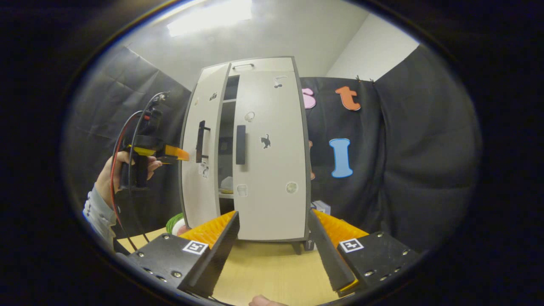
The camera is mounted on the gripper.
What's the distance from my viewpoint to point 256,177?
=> Approximately 46.6 centimetres.
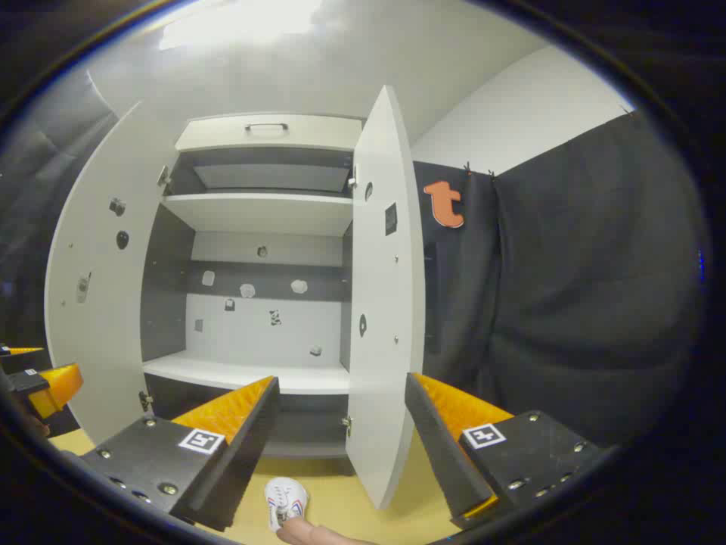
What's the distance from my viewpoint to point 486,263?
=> Approximately 103.5 centimetres.
